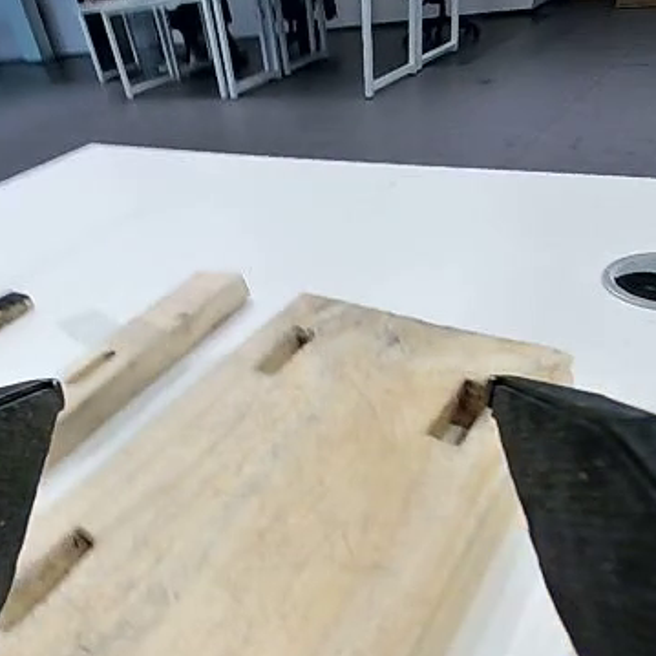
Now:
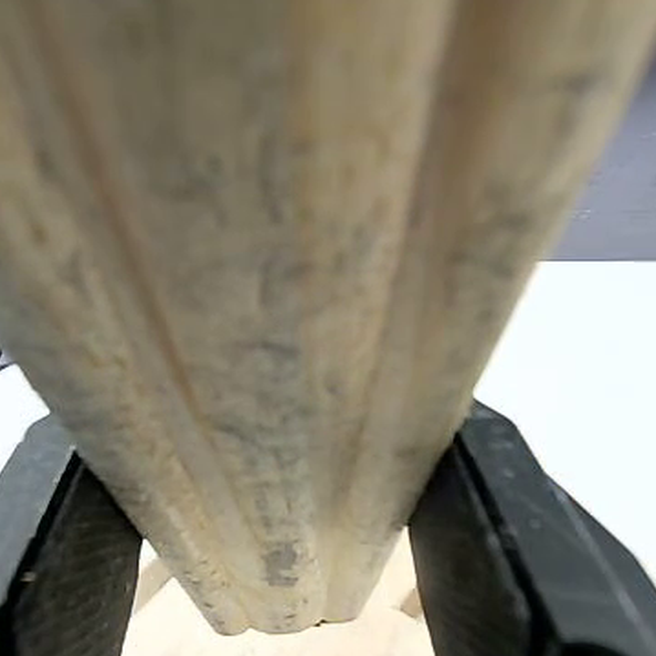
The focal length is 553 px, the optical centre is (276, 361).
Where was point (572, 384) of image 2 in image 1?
[507, 278]
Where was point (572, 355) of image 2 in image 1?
[509, 251]
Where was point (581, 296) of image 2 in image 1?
[520, 200]
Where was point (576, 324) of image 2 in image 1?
[514, 224]
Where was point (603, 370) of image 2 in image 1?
[539, 266]
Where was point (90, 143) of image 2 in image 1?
out of view
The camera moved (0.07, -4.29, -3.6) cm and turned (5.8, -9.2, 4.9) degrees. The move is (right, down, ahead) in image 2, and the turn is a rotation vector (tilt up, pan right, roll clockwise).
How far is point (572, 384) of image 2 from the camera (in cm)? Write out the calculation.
Match in image 1: (507, 278)
Lens distortion: small
Without the rotation = (507, 278) rotated by (-5.8, 9.2, -4.9) degrees = (610, 305)
Parallax in y = 305 − 384 = -79 px
Pixels from centre = 305 − 361 = -56 px
Depth = (focal length × move down − pixels from centre × move ahead) / parallax = (553 × (-4.29) − (-56) × (-3.6)) / (-79) = (-2372.37 − 201.6) / (-79) = -2573.97 / (-79) = 32.6 cm
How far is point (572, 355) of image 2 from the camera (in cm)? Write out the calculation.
Match in image 1: (509, 251)
Lens distortion: small
Without the rotation = (509, 251) rotated by (-5.8, 9.2, -4.9) degrees = (608, 277)
Parallax in y = 277 − 355 = -78 px
Pixels from centre = 277 − 361 = -84 px
Depth = (focal length × move down − pixels from centre × move ahead) / parallax = (553 × (-4.29) − (-84) × (-3.6)) / (-78) = (-2372.37 − 302.4) / (-78) = -2674.77 / (-78) = 34.3 cm
